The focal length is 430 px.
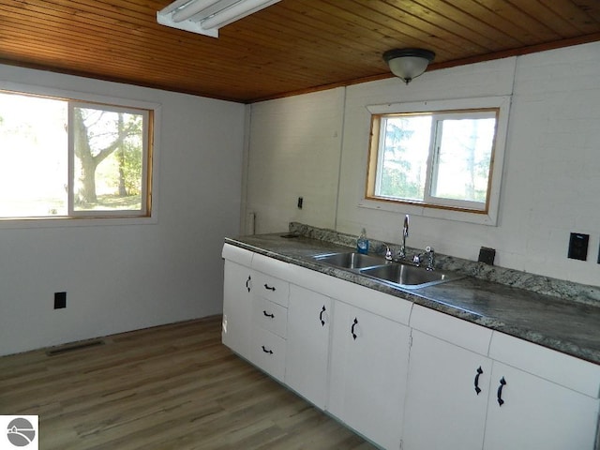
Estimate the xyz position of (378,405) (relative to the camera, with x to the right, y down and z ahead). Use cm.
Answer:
(41, 95, 228)

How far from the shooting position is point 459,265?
257cm

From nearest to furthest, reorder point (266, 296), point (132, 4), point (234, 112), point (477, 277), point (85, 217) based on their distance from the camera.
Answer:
point (132, 4)
point (477, 277)
point (266, 296)
point (85, 217)
point (234, 112)

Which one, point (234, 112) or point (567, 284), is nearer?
point (567, 284)

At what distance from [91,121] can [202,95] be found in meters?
1.01

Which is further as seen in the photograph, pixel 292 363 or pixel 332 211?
pixel 332 211

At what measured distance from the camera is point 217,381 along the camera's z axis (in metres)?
3.04

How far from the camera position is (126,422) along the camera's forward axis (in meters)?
2.51

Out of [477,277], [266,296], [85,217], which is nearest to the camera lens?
[477,277]

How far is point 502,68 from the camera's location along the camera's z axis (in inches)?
94.0

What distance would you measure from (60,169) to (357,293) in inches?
102

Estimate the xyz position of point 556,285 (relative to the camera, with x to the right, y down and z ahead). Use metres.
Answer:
(1.29, 0.30, 2.17)

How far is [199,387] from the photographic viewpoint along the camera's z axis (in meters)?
2.94

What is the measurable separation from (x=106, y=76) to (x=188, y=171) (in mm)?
1047

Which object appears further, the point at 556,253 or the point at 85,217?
the point at 85,217

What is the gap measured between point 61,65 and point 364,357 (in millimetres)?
2948

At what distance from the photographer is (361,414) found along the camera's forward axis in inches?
93.7

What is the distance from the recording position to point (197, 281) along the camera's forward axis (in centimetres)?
427

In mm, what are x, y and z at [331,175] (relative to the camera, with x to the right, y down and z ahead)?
(253, -396, 3471)

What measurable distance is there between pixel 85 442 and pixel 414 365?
178cm

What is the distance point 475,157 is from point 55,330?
134 inches

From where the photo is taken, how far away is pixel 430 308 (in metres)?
2.01

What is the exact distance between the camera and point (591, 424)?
153cm
